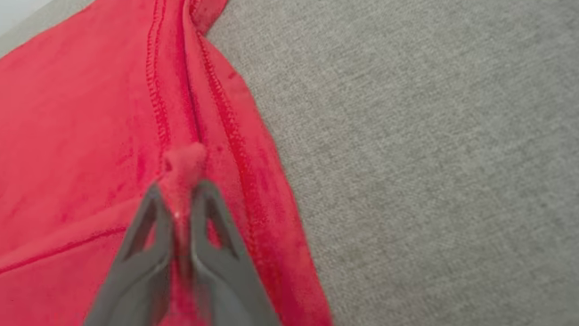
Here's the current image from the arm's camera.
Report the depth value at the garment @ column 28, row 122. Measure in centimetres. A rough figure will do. about 20 cm
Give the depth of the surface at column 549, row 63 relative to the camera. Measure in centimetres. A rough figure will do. about 14 cm
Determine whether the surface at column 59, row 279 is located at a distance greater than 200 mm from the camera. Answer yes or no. no
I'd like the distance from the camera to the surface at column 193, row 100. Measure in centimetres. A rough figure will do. about 16 cm
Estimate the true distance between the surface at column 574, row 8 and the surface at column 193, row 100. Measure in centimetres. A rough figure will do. about 12 cm
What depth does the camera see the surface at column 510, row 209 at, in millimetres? about 124 mm
